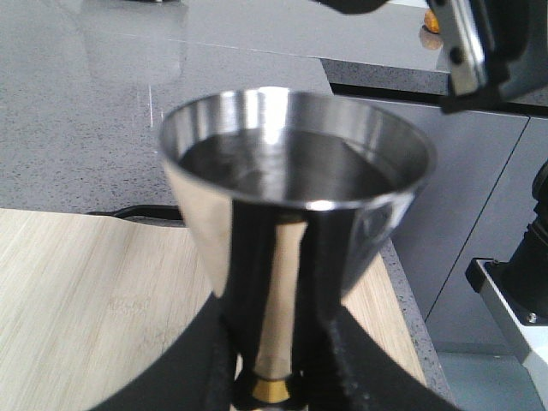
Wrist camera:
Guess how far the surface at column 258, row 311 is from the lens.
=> Approx. 7.6 centimeters.
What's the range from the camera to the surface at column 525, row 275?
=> Approx. 41.9 centimeters.
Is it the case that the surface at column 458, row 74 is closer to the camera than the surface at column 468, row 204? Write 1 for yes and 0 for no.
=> 1
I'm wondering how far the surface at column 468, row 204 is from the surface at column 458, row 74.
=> Approx. 87.9 centimeters.
